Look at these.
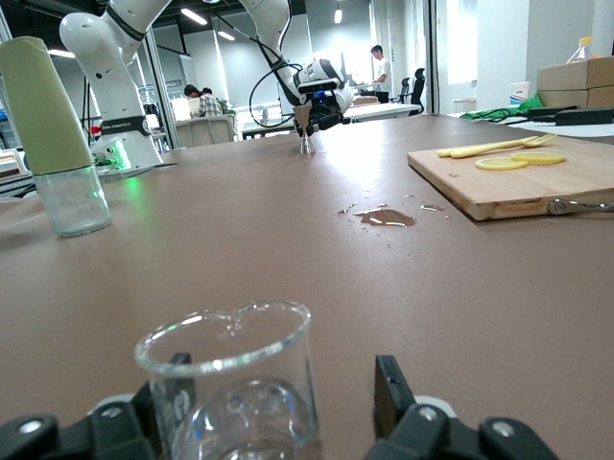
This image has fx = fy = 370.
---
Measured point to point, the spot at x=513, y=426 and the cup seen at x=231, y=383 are 0.085 m apart.
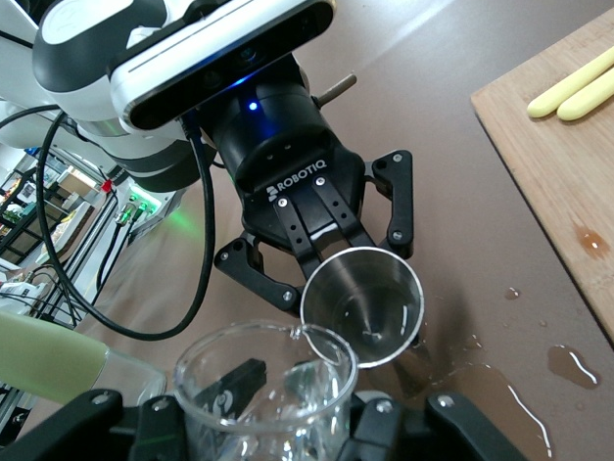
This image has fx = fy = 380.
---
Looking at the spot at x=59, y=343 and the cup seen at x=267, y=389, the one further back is the spot at x=59, y=343.
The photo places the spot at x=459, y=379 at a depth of 0.239 m.
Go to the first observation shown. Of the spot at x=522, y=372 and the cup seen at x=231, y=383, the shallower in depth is the cup seen at x=231, y=383.
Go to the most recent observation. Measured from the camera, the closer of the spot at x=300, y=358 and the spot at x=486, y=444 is the spot at x=486, y=444.
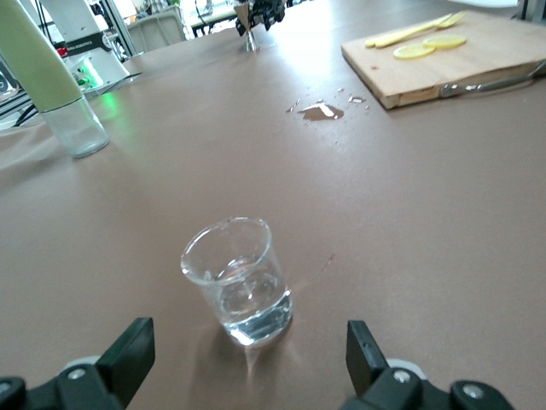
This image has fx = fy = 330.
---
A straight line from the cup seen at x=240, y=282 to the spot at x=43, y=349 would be 0.169 m long.
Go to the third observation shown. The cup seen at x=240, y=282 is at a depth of 0.159 m.
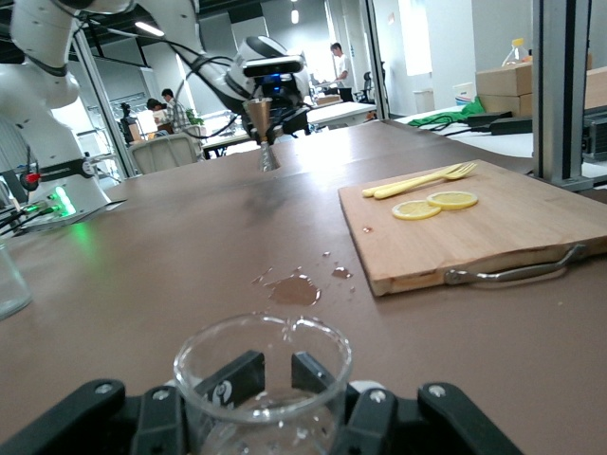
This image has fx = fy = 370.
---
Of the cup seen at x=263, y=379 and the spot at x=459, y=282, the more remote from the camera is the spot at x=459, y=282.
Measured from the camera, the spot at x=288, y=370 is 0.152 m away.
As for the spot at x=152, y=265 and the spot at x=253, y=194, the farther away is the spot at x=253, y=194.
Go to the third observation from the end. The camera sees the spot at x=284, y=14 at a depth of 0.178 m.
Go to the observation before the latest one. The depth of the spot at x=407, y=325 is 0.174 m.
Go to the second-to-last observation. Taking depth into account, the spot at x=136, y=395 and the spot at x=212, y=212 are 0.164 m apart.
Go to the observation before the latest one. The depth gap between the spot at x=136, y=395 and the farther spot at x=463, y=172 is 0.083 m.
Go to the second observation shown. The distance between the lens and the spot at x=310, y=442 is 0.092 m.
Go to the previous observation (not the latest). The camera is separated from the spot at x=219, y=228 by 0.192 m.
